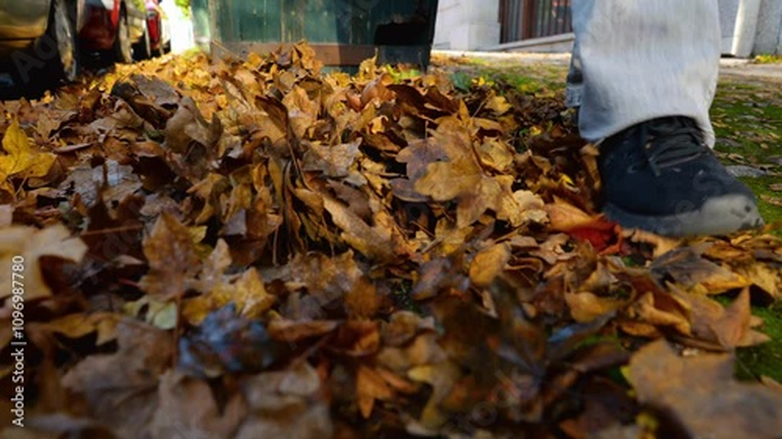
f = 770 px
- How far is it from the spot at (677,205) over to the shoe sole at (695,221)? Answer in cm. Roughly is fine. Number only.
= 3
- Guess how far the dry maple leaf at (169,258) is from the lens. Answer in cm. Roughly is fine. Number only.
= 78
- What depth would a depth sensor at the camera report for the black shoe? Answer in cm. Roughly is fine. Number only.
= 98
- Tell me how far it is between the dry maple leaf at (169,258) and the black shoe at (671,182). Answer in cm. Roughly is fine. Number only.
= 63
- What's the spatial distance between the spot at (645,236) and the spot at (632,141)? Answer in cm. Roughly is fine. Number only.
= 16
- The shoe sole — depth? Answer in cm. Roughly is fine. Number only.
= 95
